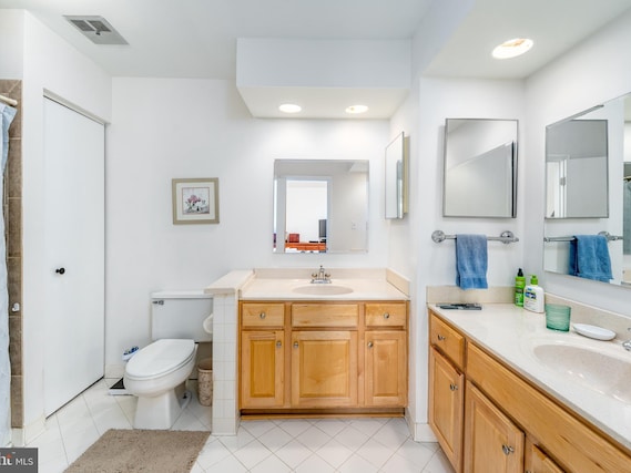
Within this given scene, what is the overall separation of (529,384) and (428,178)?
1.18 meters

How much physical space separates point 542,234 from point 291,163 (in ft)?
5.94

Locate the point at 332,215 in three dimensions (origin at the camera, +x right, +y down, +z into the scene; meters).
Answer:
(0.14, -0.18, 2.47)

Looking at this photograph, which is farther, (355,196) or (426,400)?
(355,196)

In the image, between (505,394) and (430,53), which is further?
(430,53)

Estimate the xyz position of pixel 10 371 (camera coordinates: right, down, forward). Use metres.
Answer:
(-1.72, 0.76, 1.65)

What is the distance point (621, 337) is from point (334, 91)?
1.94m

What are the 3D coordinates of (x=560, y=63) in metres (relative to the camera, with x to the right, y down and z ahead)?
(1.28, -0.91, 1.53)

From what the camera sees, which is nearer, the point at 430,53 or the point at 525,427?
the point at 525,427

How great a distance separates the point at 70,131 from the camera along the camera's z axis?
2095mm

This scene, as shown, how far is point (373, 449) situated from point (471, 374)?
855 mm

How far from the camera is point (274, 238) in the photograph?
2.50m

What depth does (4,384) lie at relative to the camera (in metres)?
1.58

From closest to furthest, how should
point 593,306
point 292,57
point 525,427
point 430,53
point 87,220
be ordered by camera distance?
point 525,427
point 593,306
point 430,53
point 292,57
point 87,220

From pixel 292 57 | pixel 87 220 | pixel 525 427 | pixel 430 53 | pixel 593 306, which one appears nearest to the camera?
pixel 525 427

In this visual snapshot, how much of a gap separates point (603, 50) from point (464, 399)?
1.70 m

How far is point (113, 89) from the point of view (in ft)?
8.03

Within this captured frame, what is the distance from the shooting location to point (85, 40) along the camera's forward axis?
6.51 ft

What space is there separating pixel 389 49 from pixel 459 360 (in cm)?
191

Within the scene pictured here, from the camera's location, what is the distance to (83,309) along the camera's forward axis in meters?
2.21

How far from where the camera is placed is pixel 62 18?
1.76 m

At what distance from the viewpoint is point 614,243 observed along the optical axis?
1.25 meters

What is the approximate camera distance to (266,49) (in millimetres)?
1891
